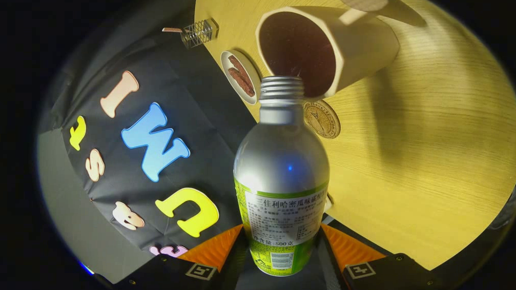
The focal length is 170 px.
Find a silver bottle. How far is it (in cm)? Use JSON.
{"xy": [282, 175], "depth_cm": 8.6}
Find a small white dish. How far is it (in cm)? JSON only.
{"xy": [241, 78], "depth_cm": 44.2}
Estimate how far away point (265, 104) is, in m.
0.092
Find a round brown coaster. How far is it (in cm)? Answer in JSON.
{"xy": [322, 119], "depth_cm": 33.4}
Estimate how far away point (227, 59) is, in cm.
40.5
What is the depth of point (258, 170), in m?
0.088
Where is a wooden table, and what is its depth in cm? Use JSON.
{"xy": [426, 164], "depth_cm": 18.8}
